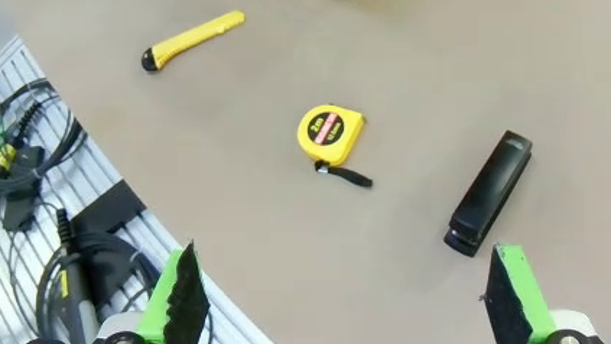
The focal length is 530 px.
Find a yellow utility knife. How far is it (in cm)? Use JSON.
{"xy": [168, 49], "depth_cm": 64.3}
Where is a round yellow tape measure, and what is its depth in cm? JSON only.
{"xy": [328, 132], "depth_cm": 52.9}
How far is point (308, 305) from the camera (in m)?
0.463
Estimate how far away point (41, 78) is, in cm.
90.2
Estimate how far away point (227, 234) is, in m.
0.515
